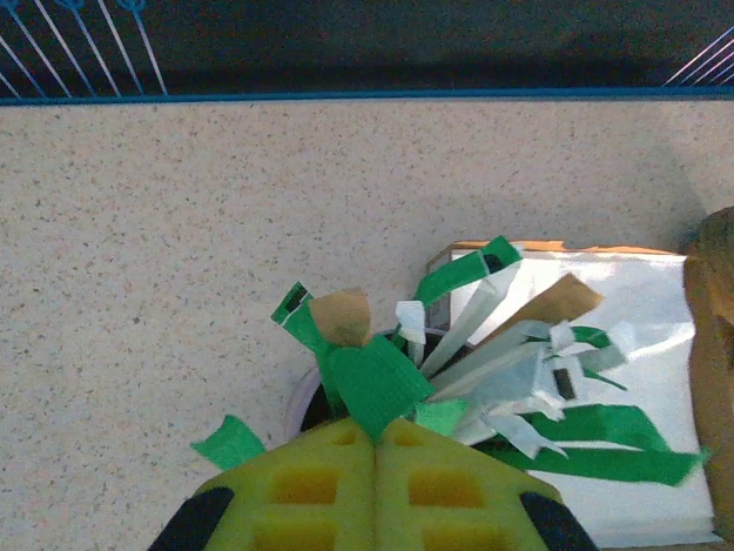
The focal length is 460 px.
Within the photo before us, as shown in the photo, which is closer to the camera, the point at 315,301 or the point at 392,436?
the point at 392,436

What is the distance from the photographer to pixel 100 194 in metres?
0.34

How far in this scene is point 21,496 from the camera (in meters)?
0.29

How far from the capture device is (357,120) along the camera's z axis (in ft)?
1.30

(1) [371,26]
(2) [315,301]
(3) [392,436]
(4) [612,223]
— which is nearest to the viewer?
(3) [392,436]

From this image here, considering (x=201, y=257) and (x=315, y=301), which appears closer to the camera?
(x=315, y=301)

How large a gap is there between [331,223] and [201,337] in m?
0.13

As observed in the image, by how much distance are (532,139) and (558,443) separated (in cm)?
35.4

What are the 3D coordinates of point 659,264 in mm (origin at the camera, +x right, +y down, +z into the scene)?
(229, -8, 354)

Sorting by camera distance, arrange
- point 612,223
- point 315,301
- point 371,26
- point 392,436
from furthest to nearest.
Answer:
point 612,223 > point 371,26 > point 315,301 > point 392,436

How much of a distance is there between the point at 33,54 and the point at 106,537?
1.108 ft

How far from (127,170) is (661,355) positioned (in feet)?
1.43

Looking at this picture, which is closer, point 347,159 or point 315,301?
point 315,301

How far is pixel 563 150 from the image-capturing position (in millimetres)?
429

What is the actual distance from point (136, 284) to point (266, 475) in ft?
1.01

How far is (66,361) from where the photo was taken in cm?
31.3

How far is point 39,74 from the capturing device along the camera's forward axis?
0.34 metres

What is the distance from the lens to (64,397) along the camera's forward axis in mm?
308

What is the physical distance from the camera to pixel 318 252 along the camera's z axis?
364 millimetres

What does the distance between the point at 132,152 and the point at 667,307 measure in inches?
17.11

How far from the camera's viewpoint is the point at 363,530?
5.5 centimetres

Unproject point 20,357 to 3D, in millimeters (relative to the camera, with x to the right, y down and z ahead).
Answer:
(-236, 56, 309)

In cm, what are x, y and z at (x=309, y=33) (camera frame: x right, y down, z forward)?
(-4.4, -18.4, 34.5)
